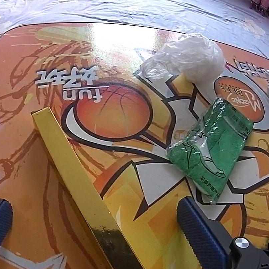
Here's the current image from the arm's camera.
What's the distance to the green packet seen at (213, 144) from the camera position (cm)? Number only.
13.9

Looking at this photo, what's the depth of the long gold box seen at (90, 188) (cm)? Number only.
10.6

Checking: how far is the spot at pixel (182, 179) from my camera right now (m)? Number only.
0.131

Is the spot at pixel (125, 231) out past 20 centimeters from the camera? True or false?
false

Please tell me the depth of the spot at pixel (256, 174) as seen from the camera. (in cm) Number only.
14.2

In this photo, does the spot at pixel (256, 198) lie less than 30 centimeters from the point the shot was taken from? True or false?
true

